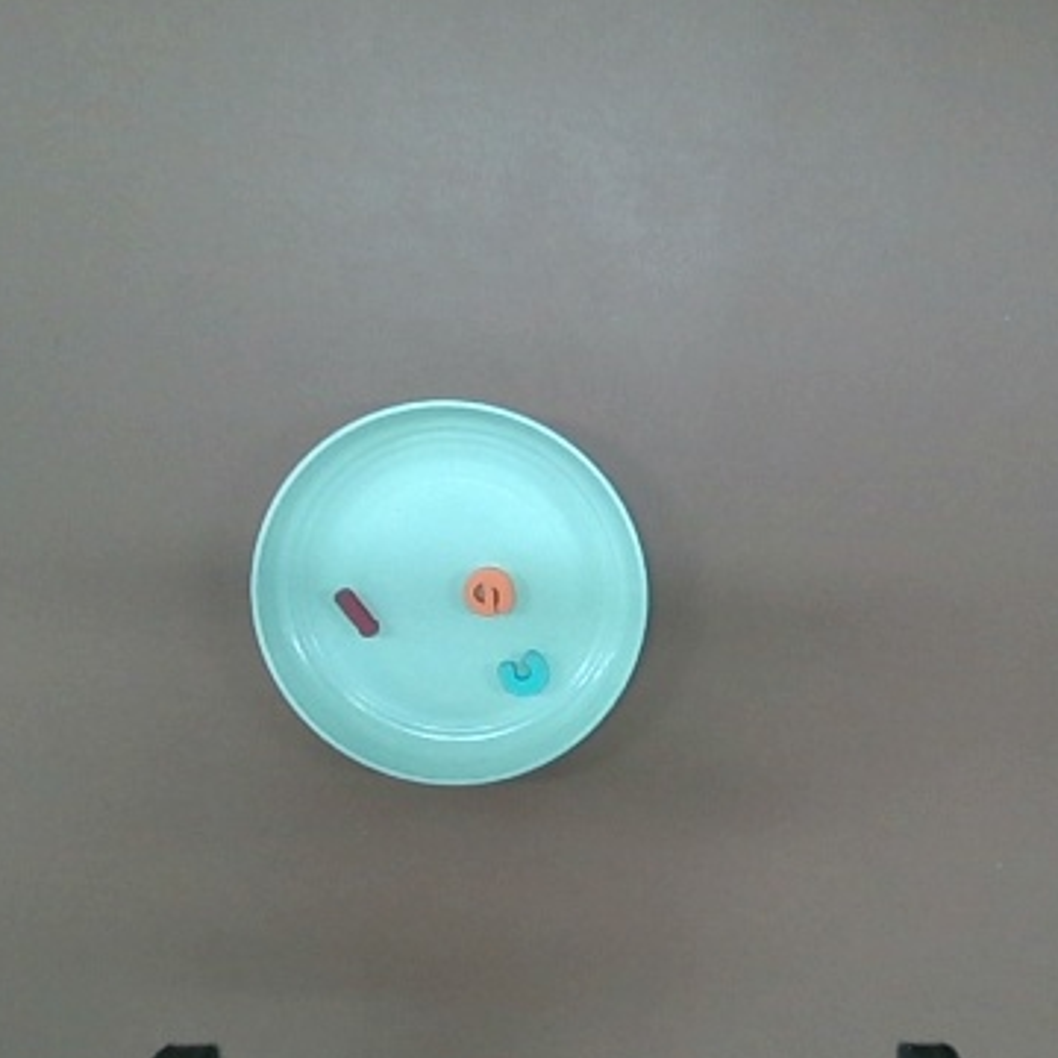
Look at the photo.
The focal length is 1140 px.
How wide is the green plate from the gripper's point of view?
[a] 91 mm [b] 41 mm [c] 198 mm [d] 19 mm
c
